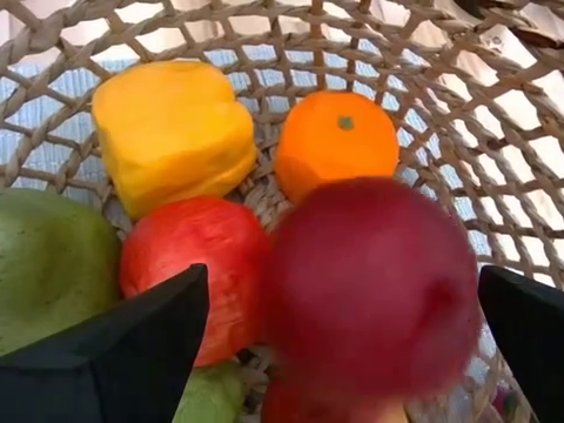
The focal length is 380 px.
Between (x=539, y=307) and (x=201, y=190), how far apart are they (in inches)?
6.12

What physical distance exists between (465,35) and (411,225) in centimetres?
10.2

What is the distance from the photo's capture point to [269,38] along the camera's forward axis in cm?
21.8

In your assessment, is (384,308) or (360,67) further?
(360,67)

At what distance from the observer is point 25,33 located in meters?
0.173

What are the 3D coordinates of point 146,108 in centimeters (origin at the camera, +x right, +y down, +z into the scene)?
(-6.2, -4.8, 18.2)

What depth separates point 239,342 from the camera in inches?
6.23

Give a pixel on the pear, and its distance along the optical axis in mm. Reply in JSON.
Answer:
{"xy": [12, 276], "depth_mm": 134}

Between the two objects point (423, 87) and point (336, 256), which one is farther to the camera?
point (423, 87)

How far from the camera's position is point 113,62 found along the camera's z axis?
211 millimetres

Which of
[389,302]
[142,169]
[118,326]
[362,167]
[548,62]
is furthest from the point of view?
[362,167]

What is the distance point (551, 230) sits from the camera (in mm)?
174

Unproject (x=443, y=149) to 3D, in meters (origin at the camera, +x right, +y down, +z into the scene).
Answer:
(0.101, -0.038, 0.229)

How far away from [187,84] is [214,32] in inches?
1.78

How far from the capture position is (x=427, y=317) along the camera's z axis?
104mm

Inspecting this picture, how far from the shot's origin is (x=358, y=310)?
107 mm

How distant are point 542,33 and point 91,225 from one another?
19.3cm

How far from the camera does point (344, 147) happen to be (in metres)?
0.200

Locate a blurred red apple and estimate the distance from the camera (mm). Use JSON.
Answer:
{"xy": [371, 288], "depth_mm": 106}
